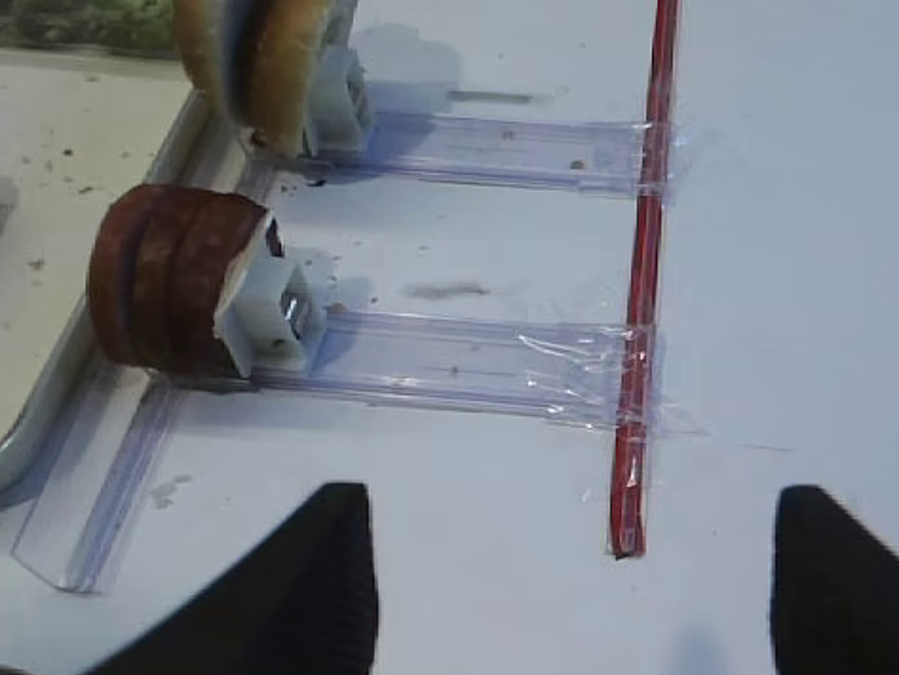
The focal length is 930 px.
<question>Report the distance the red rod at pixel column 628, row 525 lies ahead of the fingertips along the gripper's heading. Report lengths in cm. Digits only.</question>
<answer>15.4</answer>
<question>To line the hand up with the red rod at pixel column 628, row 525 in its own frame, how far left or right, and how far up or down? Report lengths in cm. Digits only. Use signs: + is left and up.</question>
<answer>(-1.8, -10.5)</answer>
